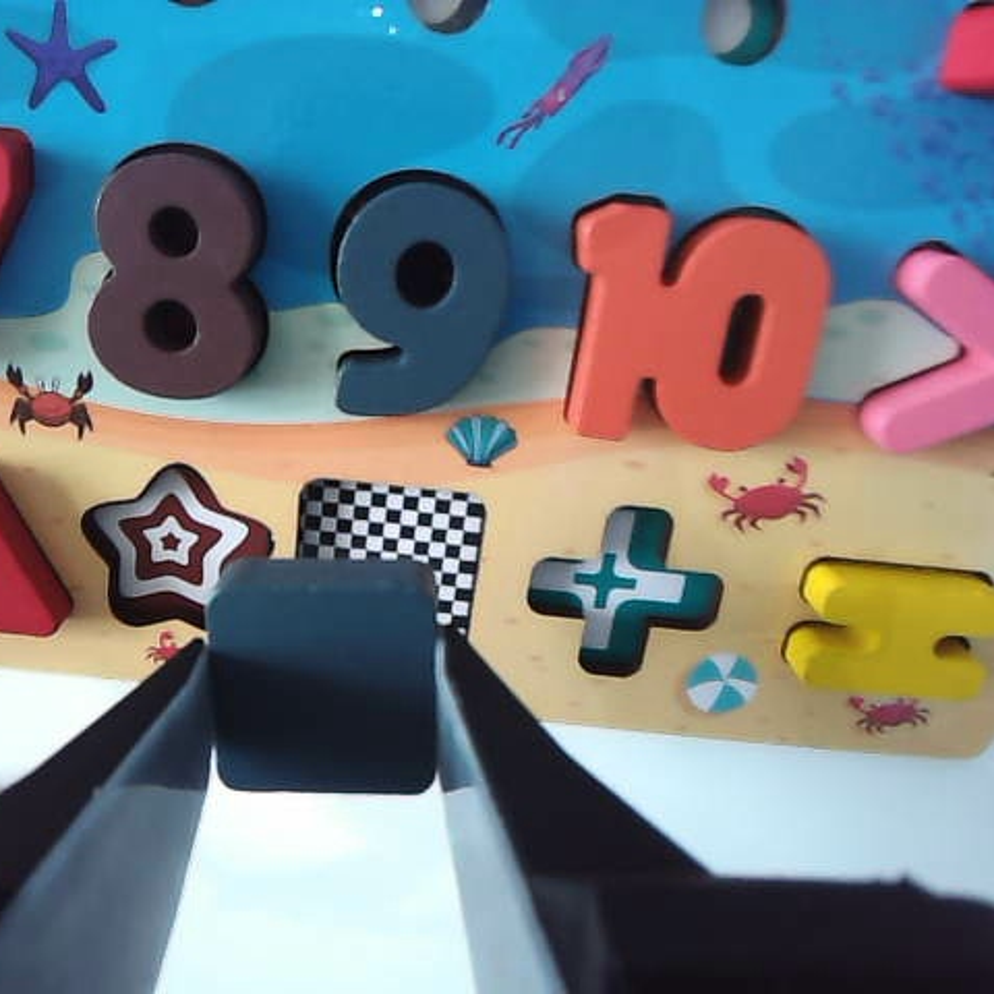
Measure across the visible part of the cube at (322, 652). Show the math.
Real size ~ 3.0 cm
Opposite edges: (322, 560), (322, 792)
Size in the image = 792 - 560 = 232 px
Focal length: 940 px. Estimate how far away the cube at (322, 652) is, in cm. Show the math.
Distance = focal length * real size / size in the image = 940 * 3.0 / 232 = 12.2 cm
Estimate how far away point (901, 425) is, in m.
0.157
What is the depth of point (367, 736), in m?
0.119
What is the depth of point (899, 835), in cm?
19.5
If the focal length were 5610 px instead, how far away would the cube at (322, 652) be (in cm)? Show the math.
Distance = focal length * real size / size in the image = 5610 * 3.0 / 232 = 72.5 cm
